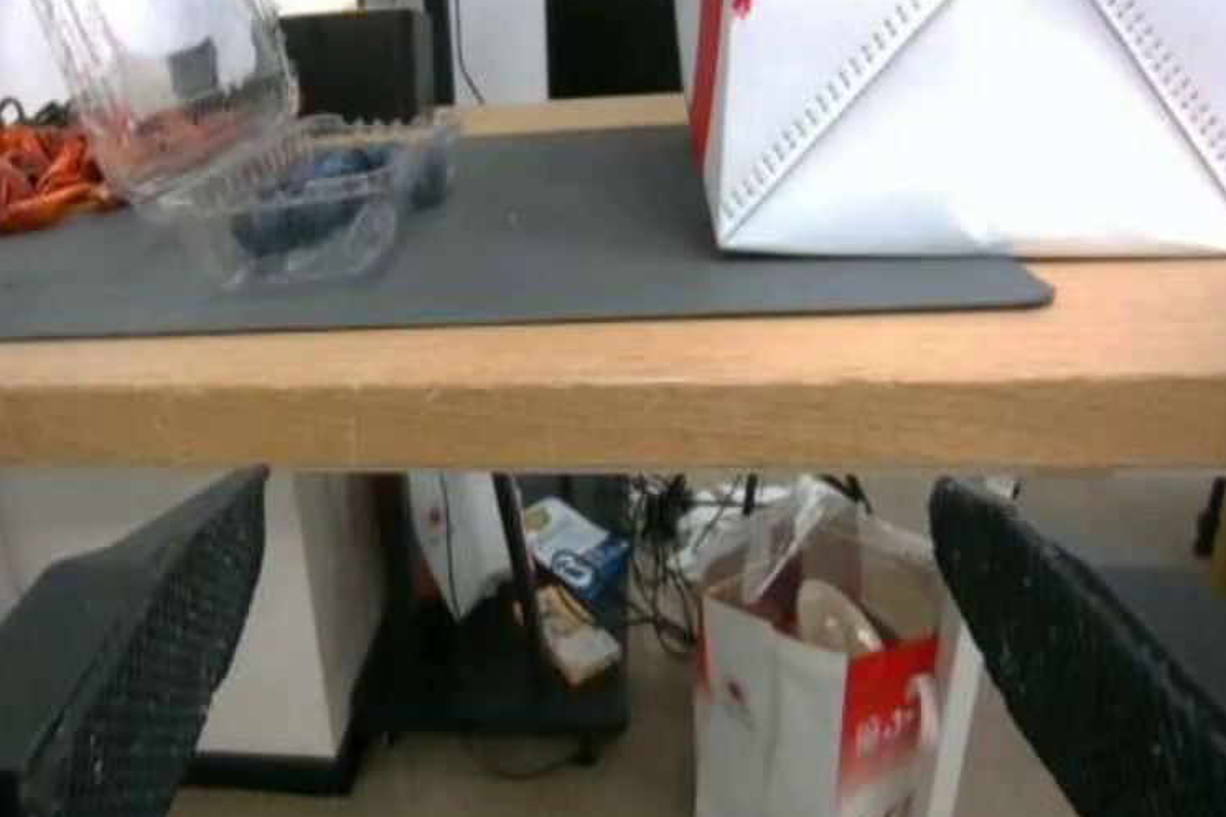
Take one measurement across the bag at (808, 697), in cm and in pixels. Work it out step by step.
True size ≈ 29.2 cm
Opposite edges: (696, 688), (936, 708)
Size in the image = sqrt((936 - 696)^2 + (708 - 688)^2) = 241 px
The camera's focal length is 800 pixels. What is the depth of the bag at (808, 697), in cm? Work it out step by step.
Distance from the camera = focal length * true size / size in the image = 800 * 29.2 / 241 = 96.9 cm
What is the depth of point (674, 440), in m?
0.240
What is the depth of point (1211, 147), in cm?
27.9
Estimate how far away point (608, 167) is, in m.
0.503
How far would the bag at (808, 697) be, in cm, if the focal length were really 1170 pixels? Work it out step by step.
Distance from the camera = focal length * true size / size in the image = 1170 * 29.2 / 241 = 141.8 cm
